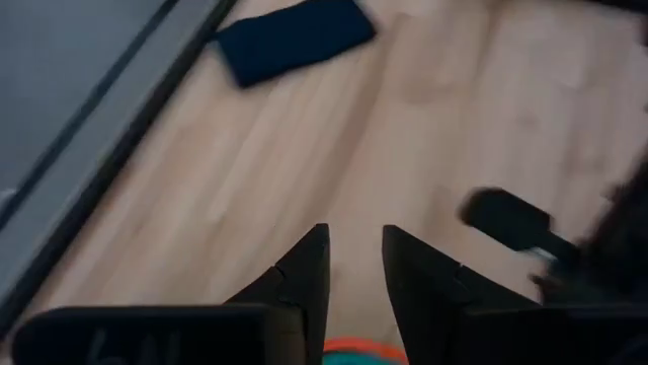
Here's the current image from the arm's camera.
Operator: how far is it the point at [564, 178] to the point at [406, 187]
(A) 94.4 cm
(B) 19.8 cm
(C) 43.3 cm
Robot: B
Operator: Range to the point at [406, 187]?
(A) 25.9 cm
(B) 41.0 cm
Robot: B
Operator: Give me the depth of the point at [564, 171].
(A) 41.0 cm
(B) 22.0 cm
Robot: A
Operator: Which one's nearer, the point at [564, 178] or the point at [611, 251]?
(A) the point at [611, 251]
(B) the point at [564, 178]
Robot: A
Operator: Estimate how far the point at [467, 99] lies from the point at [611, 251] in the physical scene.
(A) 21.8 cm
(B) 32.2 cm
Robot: B
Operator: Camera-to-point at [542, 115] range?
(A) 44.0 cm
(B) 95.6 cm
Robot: A
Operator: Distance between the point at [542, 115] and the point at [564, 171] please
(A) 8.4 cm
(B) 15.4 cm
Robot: A
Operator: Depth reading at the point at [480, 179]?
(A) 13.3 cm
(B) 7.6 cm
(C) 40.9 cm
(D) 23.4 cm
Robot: C
